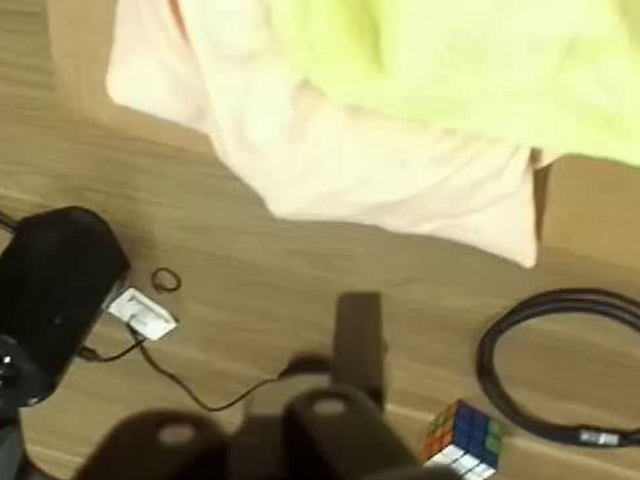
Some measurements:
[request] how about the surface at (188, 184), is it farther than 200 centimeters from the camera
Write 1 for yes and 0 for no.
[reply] 0
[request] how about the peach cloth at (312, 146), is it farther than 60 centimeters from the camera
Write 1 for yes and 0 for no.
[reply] 0
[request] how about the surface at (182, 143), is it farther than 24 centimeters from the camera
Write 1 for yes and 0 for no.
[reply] 1
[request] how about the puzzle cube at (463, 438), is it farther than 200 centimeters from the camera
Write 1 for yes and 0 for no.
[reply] 0
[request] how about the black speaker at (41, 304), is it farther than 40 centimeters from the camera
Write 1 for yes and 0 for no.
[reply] 1
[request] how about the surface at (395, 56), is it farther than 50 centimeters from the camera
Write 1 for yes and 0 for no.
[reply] 0
